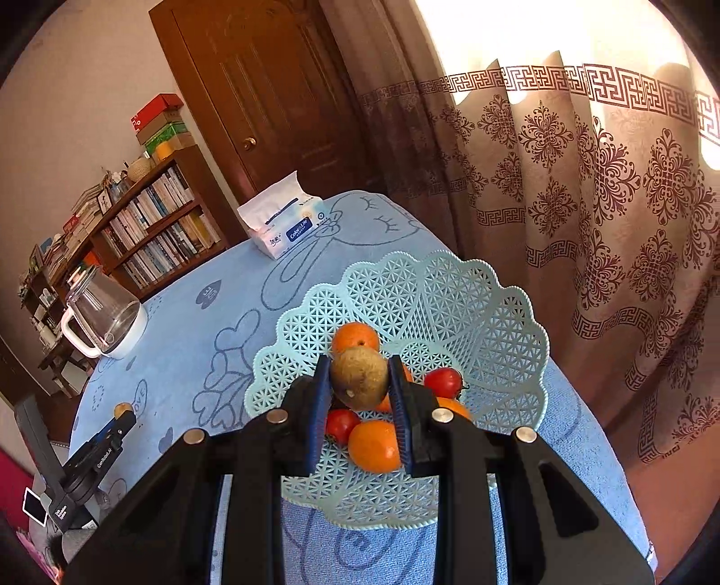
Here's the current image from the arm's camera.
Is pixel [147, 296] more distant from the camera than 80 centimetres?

yes

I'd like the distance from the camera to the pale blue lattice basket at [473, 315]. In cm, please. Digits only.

21.0

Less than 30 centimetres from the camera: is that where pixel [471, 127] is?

no

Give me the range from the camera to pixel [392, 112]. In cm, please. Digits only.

82.3

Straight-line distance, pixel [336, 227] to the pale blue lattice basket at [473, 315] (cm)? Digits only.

29.5

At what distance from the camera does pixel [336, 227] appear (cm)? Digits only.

44.4

